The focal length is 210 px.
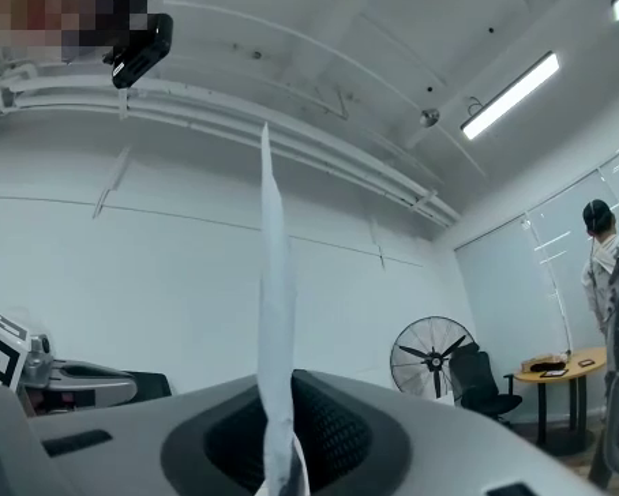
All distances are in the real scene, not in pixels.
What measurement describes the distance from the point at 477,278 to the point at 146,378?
3.484m

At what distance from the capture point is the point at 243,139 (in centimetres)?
142.5

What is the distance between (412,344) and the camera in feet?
5.378

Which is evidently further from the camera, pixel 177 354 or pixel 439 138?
pixel 439 138

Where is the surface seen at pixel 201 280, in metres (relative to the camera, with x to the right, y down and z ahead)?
(-0.665, 0.187, 1.151)

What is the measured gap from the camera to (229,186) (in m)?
1.601

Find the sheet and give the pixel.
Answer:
(274, 289)

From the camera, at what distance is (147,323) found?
0.883m

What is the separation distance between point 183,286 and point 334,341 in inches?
43.85

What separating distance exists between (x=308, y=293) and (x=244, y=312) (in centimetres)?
51.0

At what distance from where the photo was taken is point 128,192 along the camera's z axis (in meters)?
1.133

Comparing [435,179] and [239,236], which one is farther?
[435,179]

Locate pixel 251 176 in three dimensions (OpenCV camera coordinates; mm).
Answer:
(-508, -649, 1773)

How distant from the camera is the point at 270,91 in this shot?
188.3cm

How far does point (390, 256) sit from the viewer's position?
7.471 ft

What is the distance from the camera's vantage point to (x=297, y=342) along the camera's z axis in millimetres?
1286

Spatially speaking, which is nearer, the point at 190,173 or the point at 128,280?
the point at 128,280

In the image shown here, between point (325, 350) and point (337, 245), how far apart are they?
94.1 cm
